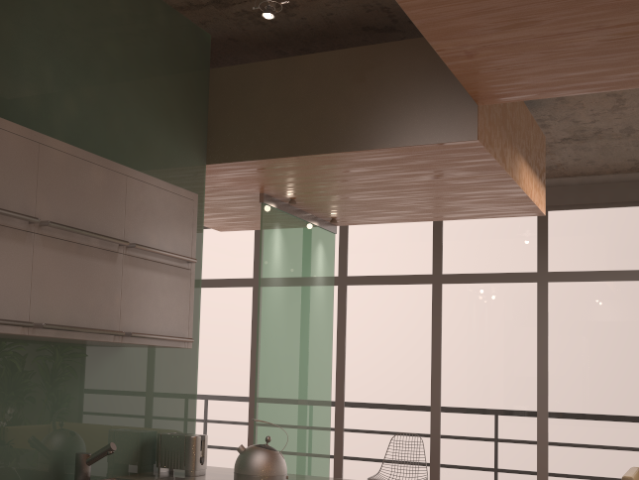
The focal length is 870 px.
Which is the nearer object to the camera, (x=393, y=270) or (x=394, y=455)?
(x=394, y=455)

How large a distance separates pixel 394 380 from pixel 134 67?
17.7ft

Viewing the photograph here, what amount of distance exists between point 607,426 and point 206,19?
17.9 feet

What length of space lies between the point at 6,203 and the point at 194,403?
7.10 ft

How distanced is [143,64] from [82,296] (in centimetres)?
161

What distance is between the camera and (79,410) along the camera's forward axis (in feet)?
12.8

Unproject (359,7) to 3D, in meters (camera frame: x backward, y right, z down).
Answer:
(-4.81, 0.21, -1.24)

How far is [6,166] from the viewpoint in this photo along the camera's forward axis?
2992 mm

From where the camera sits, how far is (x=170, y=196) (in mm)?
3988

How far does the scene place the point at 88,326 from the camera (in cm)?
338

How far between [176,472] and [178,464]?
0.47 feet

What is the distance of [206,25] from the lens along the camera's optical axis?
5046 millimetres

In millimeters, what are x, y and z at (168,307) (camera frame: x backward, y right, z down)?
(-3929, -686, 309)

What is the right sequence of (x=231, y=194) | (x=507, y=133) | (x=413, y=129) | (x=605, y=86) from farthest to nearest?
1. (x=231, y=194)
2. (x=507, y=133)
3. (x=413, y=129)
4. (x=605, y=86)

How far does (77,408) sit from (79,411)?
20mm

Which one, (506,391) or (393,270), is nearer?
(506,391)

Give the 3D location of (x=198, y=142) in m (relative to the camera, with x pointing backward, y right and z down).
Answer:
(-5.00, -0.69, -0.56)

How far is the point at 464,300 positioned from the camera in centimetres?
886

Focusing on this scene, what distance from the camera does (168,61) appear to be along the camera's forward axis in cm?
474

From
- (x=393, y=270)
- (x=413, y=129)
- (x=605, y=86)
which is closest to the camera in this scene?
(x=605, y=86)

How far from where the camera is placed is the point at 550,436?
8351 mm

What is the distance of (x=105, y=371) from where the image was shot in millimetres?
4086

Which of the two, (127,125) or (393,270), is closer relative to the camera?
(127,125)
